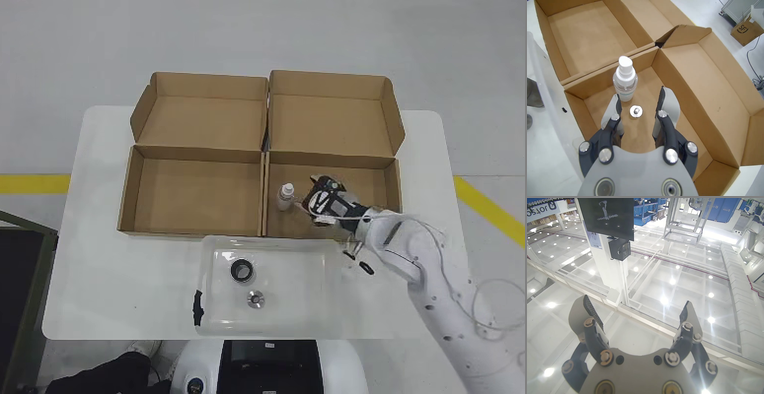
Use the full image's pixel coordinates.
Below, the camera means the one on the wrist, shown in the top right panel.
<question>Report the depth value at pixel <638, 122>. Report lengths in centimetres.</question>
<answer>21.3 centimeters</answer>
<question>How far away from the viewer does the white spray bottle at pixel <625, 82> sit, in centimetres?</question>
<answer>12.0 centimeters</answer>
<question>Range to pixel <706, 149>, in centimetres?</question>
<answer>21.8 centimeters</answer>
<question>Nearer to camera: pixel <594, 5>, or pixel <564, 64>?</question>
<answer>Pixel <564, 64></answer>
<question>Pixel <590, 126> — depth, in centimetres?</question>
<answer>17.1 centimeters</answer>
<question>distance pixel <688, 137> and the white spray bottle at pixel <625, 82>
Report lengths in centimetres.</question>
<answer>21.4 centimeters</answer>
